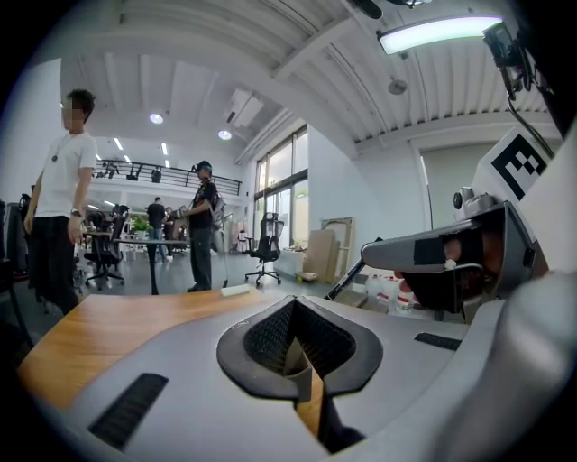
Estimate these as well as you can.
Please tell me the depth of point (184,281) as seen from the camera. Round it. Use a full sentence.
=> Point (184,281) has a depth from the camera of 6 ft.
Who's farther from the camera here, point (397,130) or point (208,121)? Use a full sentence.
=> Looking at point (397,130) and point (208,121), the one further back is point (208,121).
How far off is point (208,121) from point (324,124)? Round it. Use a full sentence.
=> The distance from point (324,124) to point (208,121) is 17 ft.
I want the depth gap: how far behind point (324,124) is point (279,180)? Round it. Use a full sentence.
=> Measured from the camera, point (279,180) sits behind point (324,124) by 9 ft.
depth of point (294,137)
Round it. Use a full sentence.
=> From the viewpoint of this photo, point (294,137) is 13 ft away.
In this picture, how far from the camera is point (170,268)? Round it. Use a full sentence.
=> The estimated depth of point (170,268) from the camera is 8 ft.
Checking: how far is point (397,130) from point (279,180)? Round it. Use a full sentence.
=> The direct distance between point (397,130) and point (279,180) works out to 11 ft.
